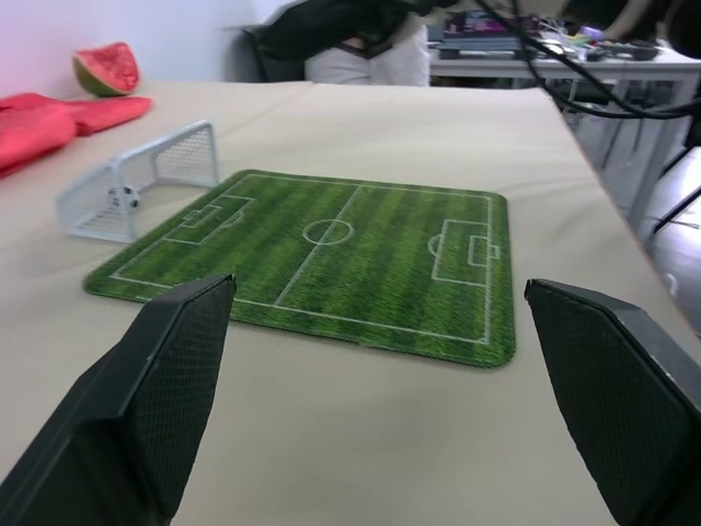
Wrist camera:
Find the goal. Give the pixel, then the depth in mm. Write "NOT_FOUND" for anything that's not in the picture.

(141, 180), 380 millimetres

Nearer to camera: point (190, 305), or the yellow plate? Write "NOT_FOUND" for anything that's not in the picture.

NOT_FOUND

